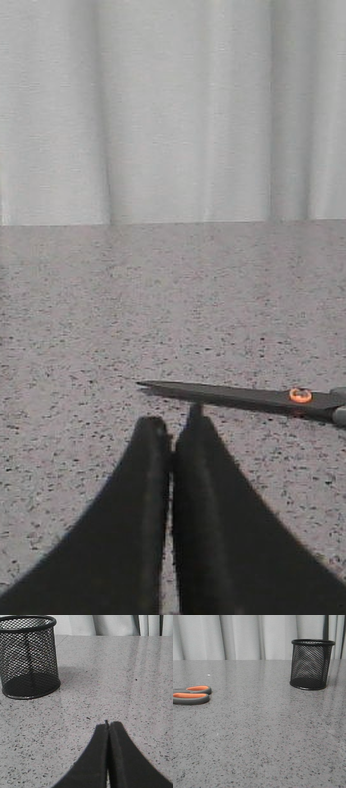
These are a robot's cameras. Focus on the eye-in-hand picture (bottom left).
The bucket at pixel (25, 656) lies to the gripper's left.
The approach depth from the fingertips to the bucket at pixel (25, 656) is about 0.193 m.
